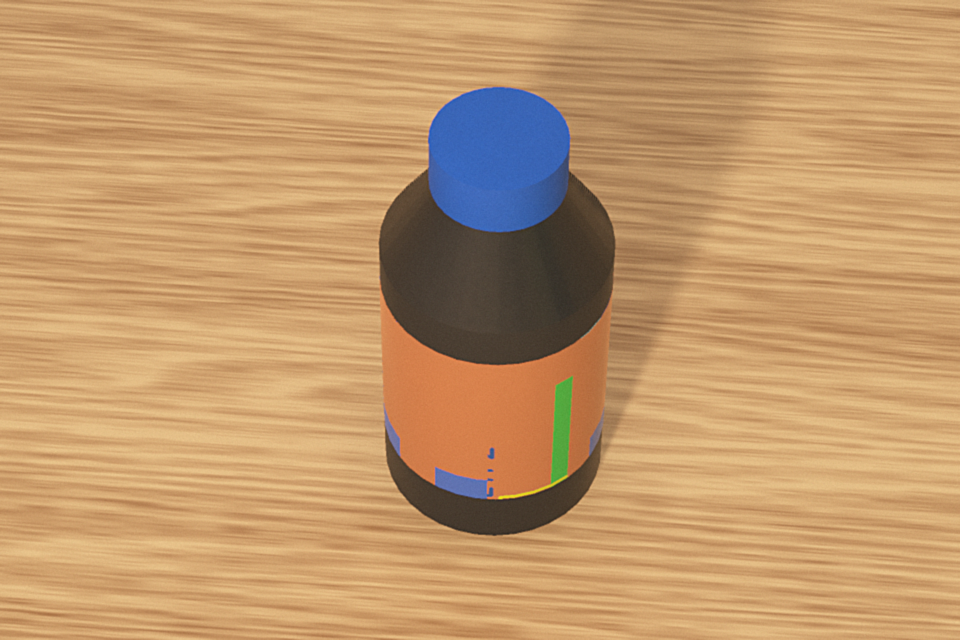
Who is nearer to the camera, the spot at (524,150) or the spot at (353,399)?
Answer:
That would be the spot at (524,150).
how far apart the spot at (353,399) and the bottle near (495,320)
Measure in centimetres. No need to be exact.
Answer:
About 9 cm, straight-line.
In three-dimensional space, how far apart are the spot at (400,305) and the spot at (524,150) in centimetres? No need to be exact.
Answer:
Close to 5 cm.
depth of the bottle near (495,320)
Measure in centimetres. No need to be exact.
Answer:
57 cm, roughly.
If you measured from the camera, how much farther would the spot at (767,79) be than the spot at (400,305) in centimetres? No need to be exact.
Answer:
About 15 cm.
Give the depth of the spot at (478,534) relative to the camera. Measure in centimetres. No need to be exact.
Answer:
Its depth is about 63 cm.
